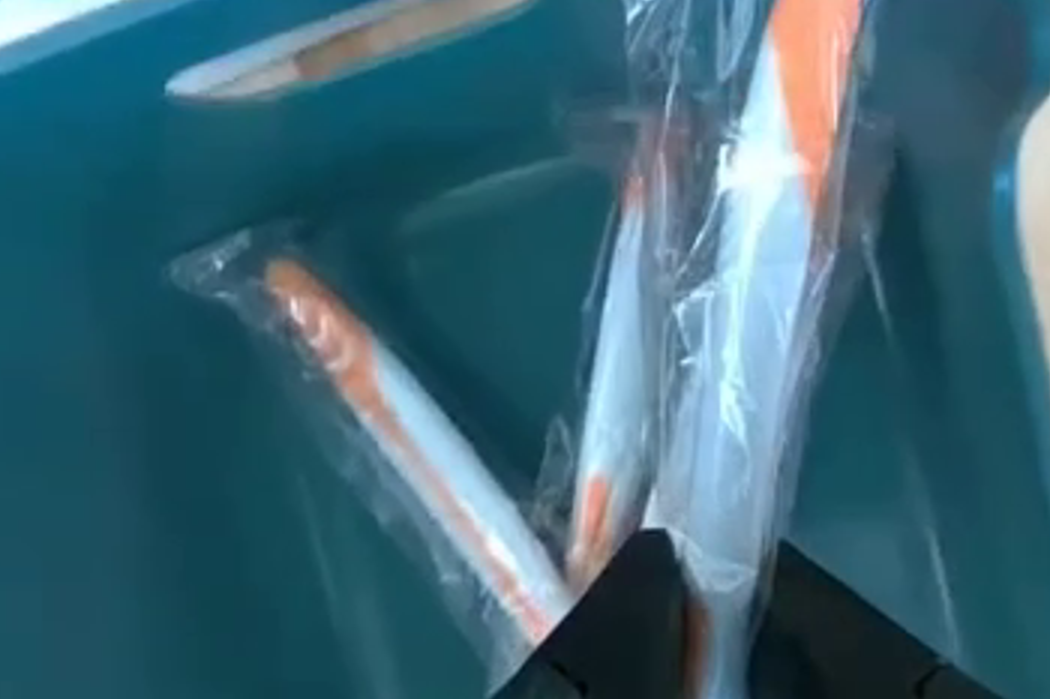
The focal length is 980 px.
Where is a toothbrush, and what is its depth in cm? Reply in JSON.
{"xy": [460, 496], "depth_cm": 15.8}
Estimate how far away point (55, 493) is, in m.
0.14
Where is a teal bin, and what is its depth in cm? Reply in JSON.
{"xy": [109, 526], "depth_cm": 15.0}
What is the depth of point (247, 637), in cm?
16.9
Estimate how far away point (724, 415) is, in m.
0.09
